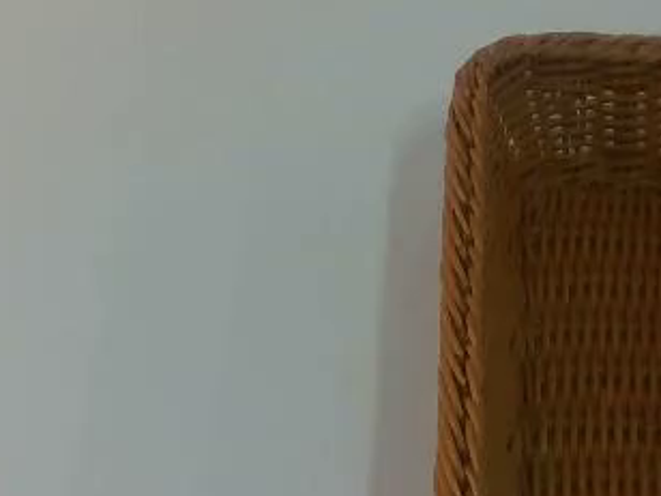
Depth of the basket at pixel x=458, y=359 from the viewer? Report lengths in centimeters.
46.8 centimetres.
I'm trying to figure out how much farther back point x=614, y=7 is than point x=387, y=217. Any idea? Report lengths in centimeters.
11.3 centimetres.
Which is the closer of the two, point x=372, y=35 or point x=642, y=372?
Point x=642, y=372.
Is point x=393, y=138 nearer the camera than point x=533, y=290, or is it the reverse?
Point x=533, y=290.
